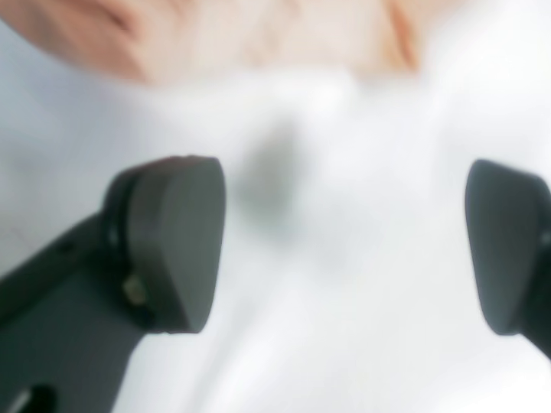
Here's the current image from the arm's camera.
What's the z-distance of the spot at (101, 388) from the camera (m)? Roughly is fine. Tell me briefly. 0.08 meters from the camera.
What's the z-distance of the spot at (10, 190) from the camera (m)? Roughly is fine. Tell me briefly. 0.27 meters from the camera.
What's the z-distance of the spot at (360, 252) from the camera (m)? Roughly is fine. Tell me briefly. 0.24 meters from the camera.
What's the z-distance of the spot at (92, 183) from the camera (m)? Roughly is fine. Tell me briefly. 0.26 meters from the camera.
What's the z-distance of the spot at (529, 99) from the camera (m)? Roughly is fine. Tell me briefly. 0.24 meters from the camera.
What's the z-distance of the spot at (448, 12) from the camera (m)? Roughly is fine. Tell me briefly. 0.26 meters from the camera.
